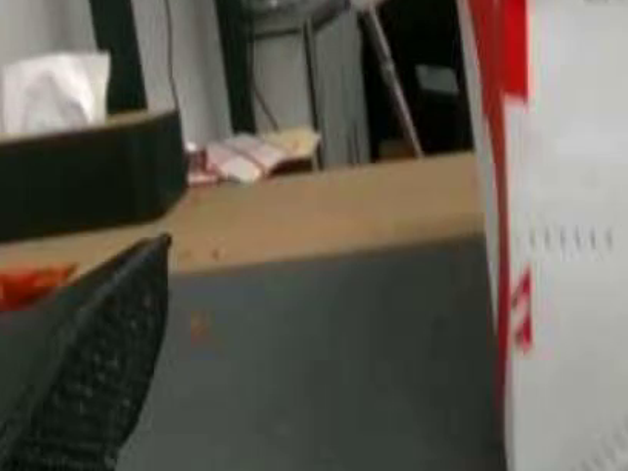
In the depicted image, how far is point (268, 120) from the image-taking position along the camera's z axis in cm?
190.3

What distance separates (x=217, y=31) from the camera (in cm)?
148.7

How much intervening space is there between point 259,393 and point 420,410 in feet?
0.317

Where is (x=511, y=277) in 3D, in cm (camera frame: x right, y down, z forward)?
(6.4, 1.0, 23.6)

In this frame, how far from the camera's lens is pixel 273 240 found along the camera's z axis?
25.62 inches

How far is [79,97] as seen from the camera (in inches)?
31.29

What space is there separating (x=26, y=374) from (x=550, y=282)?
17.7 cm

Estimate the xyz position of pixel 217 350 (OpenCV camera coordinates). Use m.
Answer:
(-0.058, 0.054, 0.480)

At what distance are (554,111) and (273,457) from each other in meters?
0.205

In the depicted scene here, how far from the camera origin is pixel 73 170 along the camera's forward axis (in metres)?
0.757

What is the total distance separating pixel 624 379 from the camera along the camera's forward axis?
0.227 m

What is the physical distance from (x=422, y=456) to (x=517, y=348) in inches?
4.41

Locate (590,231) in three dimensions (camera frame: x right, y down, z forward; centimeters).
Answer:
(8.5, -0.1, 22.1)

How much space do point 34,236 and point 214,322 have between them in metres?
0.336

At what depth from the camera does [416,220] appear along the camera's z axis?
2.048 feet

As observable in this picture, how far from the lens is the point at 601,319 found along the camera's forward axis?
0.740 ft

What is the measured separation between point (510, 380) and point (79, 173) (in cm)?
59.2

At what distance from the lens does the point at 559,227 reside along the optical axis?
22.4 cm
